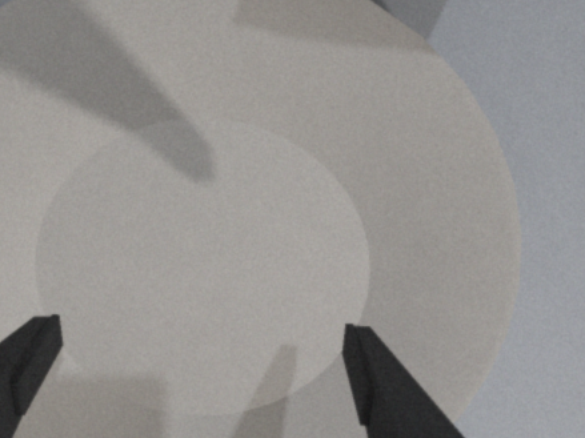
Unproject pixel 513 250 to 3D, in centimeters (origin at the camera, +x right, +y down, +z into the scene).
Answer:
(6.1, 0.9, 15.4)

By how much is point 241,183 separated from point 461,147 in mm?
60

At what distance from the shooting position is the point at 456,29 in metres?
0.148

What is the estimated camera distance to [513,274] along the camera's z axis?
0.515ft

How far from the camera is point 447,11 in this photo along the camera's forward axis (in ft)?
0.478

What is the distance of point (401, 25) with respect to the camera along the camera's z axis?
0.420ft

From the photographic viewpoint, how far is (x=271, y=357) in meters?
0.175

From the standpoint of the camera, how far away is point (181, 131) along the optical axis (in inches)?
5.70

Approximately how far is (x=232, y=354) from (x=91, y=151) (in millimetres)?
79

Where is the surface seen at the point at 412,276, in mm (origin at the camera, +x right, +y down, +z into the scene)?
(36, 17, 164)

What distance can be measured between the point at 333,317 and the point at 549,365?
0.082 meters

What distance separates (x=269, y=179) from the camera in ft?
0.501

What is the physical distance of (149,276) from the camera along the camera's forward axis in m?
0.160

